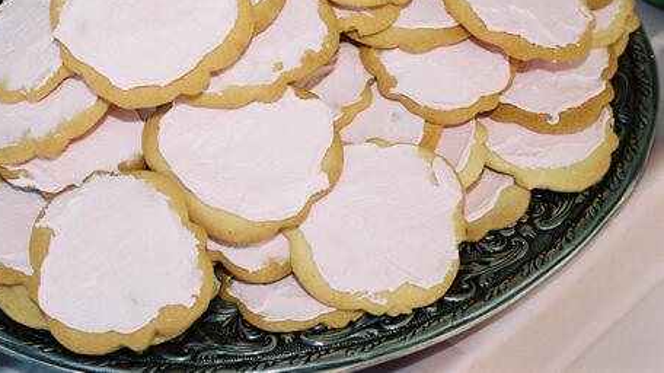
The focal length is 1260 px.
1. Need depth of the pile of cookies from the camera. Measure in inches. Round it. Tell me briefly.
21 inches, roughly.
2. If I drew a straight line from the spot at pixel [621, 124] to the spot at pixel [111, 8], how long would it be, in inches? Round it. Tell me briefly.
They're about 9 inches apart.
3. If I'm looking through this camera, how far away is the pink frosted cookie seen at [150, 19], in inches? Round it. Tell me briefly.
Its depth is about 21 inches.
